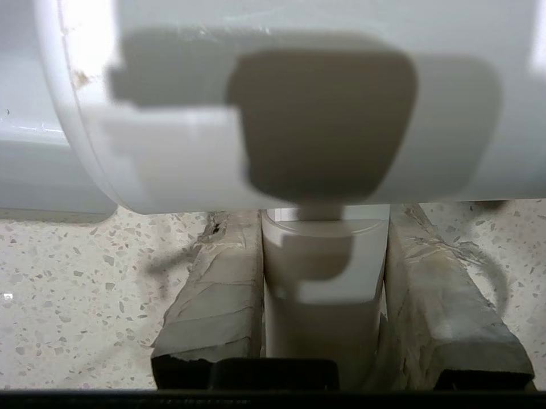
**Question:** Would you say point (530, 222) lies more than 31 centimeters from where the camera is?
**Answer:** no

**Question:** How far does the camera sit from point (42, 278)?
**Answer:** 0.19 meters

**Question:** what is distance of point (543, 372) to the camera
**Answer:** 0.21 meters

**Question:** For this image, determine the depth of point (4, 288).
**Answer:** 0.19 meters

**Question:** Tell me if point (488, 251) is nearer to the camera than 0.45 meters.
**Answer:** yes

